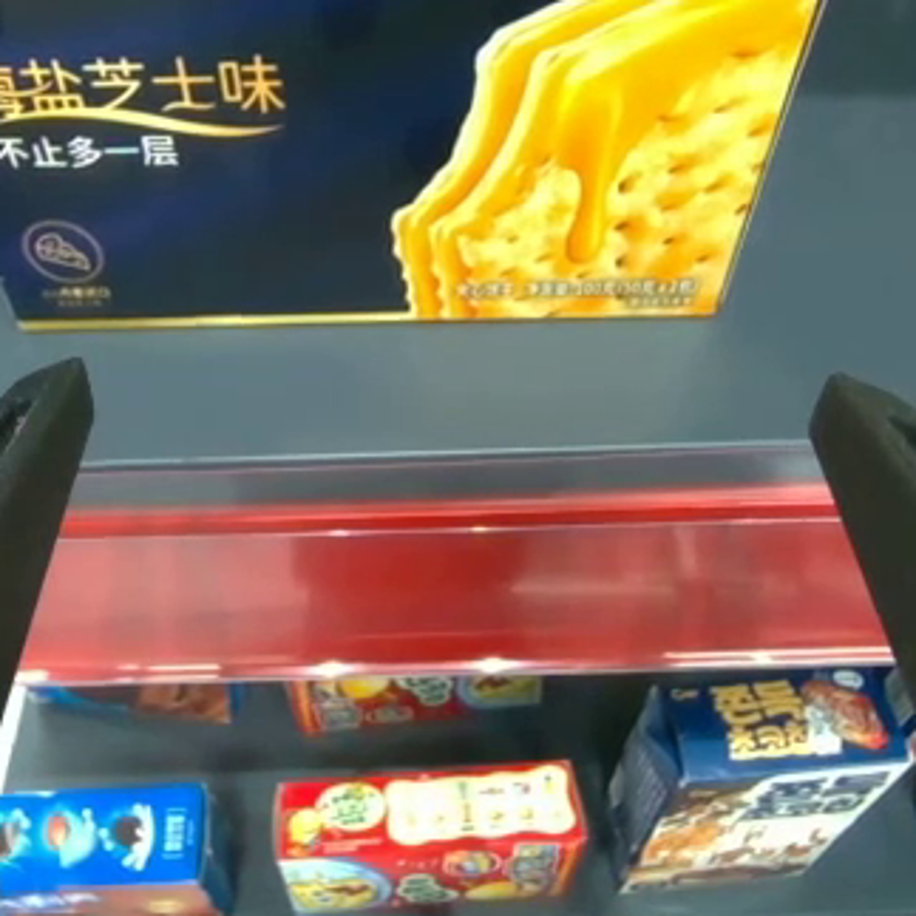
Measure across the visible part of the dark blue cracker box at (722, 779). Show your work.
Actual size ~ 13.9 cm
Edge pixels: (609, 792), (908, 758)
Apparent size = sqrt((908 - 609)**2 + (792 - 758)**2) = 301 px
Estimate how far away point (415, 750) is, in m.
0.526
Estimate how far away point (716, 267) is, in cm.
19.4
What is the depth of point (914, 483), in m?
0.099
